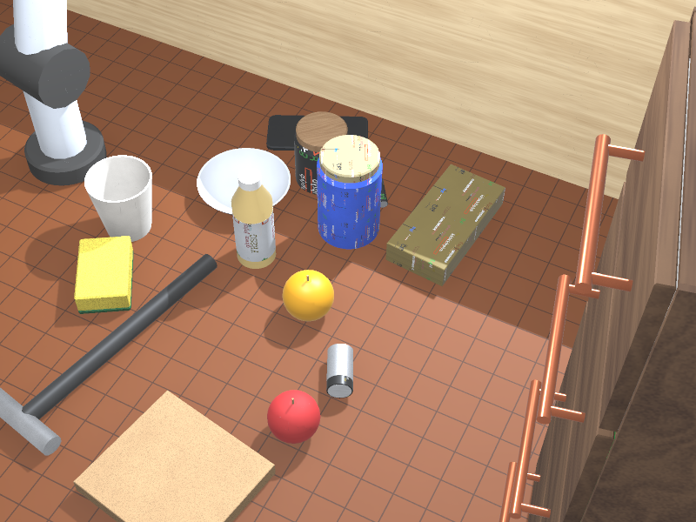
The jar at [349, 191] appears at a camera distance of 1.32 m.
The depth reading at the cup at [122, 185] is 1.43 m.
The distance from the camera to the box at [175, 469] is 1.17 m.
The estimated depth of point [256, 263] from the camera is 1.38 m.
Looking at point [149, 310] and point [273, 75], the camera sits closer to point [149, 310].
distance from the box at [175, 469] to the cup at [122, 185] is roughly 0.45 m
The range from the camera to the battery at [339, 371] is 1.24 m.
